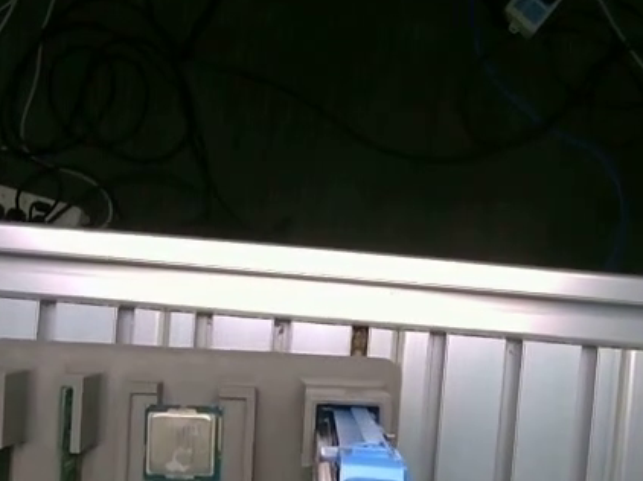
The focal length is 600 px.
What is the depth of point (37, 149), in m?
1.120
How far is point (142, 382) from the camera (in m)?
0.292
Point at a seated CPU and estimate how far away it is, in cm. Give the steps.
Position in the image: (183, 445)
Endpoints: (143, 442), (219, 446)
Span in the image = sqrt((219 - 143)^2 + (446 - 442)^2) = 76 px
Actual span ≈ 3.6 cm
Distance from the camera = focal length * actual span / span in the image = 600 * 3.6 / 76 = 28.4 cm
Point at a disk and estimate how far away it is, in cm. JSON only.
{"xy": [372, 480], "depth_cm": 15.4}
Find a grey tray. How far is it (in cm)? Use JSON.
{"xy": [40, 396], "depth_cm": 29.6}
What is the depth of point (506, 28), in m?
1.129
